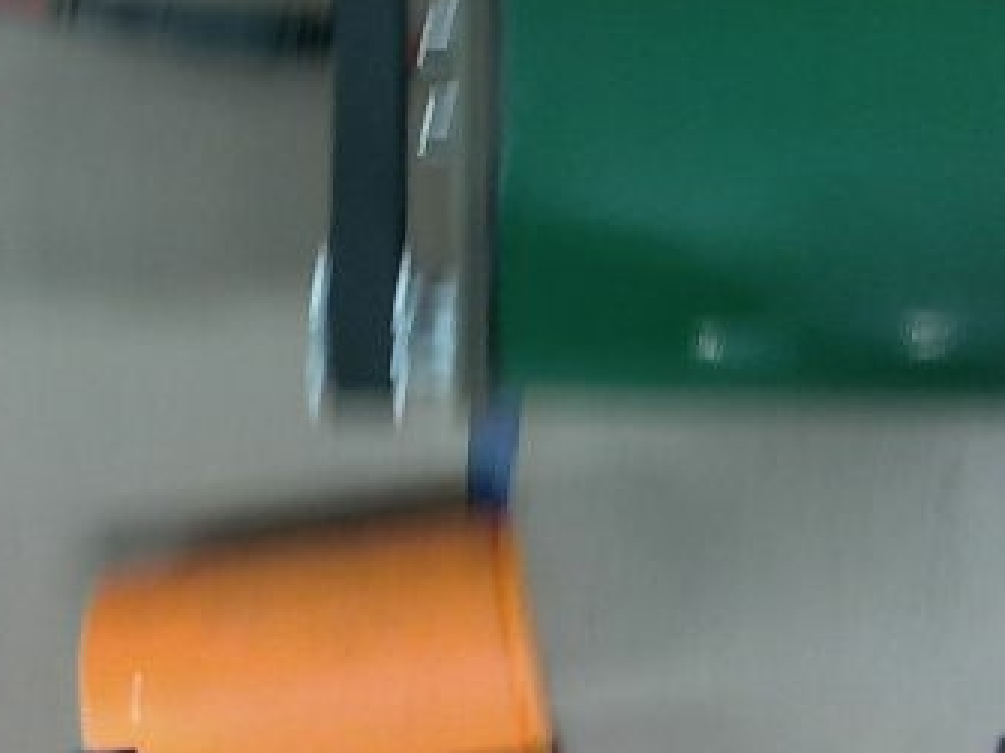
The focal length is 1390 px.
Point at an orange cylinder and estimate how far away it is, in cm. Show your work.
Location: (331, 664)
Opposite edges: (81, 701), (530, 636)
Apparent span = sqrt((530 - 81)^2 + (701 - 636)^2) = 454 px
Physical span ≈ 8.2 cm
Depth = focal length * physical span / apparent span = 1390 * 8.2 / 454 = 25.1 cm
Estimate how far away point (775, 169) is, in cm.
19.7
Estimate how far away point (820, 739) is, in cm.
29.1
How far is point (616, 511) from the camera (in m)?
0.286
